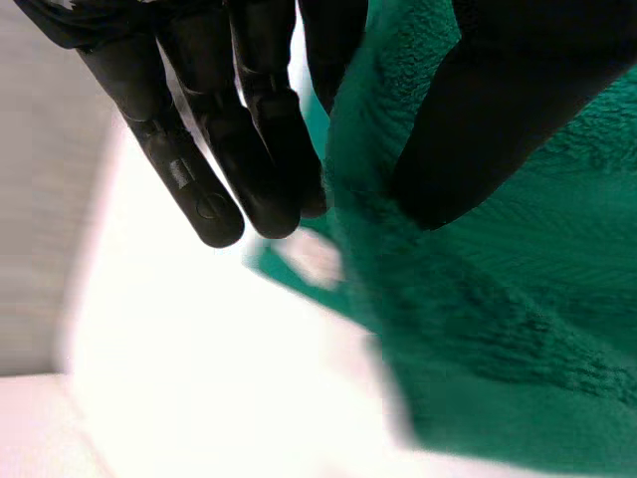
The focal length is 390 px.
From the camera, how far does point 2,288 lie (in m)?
0.529

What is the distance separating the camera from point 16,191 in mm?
514

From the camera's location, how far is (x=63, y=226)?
0.565 m

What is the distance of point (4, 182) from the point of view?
1.649 feet

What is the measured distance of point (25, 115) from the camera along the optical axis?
502 mm
